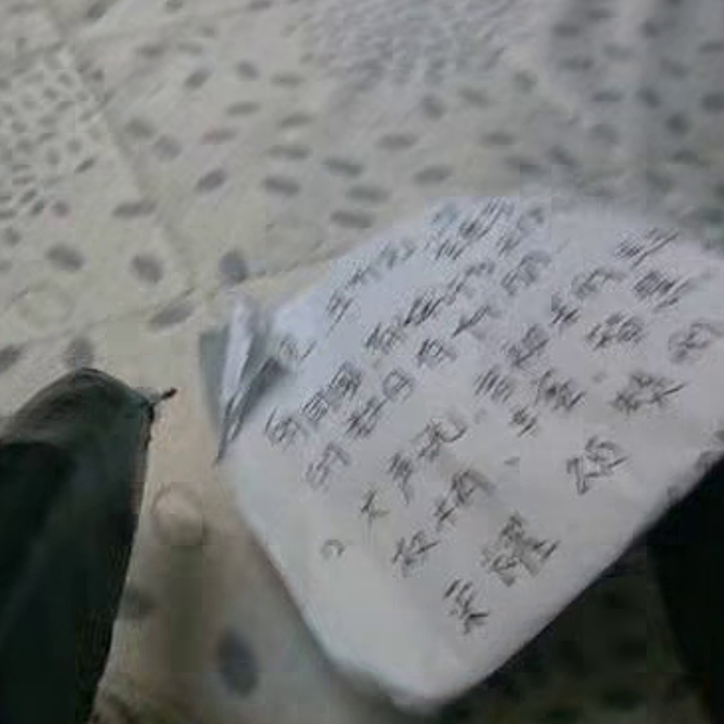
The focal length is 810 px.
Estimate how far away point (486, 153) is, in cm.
15.7
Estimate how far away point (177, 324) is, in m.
0.129
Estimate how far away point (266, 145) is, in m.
0.159
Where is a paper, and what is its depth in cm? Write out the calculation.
Pixel: (516, 375)
Edges: (284, 575), (680, 239)
Size in pixels = sqrt((680 - 284)**2 + (575 - 239)**2) = 519 px
Physical size ~ 6.1 cm
Depth = focal length * physical size / size in pixels = 810 * 6.1 / 519 = 9.5 cm
